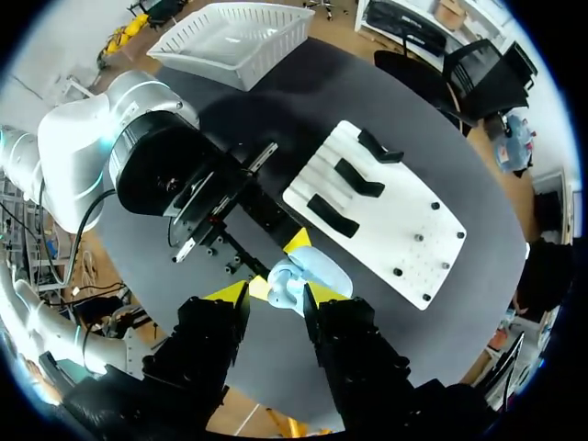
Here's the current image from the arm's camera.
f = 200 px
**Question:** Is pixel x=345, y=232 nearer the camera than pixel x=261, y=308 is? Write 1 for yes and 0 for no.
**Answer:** 1

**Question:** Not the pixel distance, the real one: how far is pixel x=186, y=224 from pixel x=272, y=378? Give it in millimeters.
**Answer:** roughly 306 millimetres

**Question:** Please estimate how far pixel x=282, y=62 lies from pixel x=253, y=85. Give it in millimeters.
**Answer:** roughly 86 millimetres

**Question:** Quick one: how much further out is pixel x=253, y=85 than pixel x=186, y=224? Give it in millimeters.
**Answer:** roughly 156 millimetres

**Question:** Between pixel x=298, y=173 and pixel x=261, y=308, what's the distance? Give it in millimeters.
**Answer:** roughly 205 millimetres

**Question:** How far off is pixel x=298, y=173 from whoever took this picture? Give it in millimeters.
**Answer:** roughly 274 millimetres

